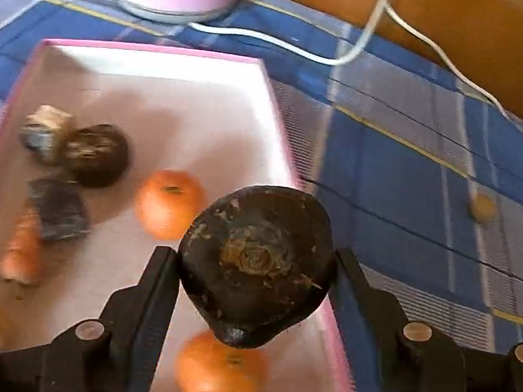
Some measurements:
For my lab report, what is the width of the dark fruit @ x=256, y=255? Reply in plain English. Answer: Around 4.7 centimetres across.
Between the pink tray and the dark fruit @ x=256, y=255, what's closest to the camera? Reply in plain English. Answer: Should be the dark fruit.
